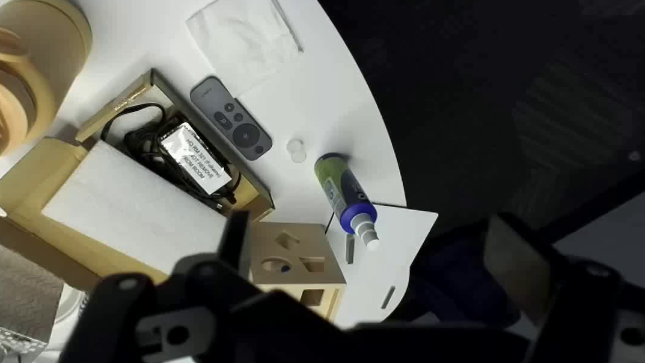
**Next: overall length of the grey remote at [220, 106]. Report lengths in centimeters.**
About 13.8 centimeters.

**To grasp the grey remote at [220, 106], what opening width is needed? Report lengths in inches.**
I'd say 1.9 inches.

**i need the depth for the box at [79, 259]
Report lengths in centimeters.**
Close to 58.3 centimeters.

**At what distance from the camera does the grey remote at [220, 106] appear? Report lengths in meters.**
0.599 meters from the camera.

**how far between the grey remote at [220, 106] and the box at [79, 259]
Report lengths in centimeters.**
~27.6 centimeters

